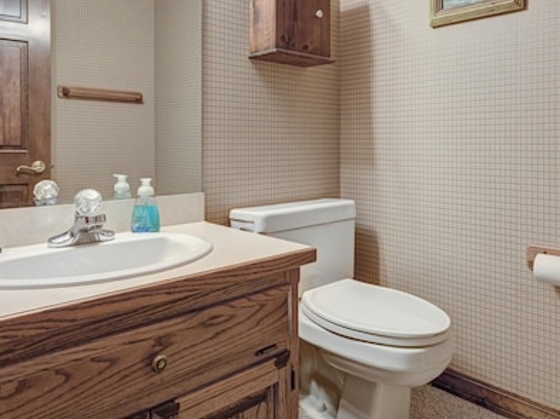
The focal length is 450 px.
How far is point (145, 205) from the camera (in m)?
1.372
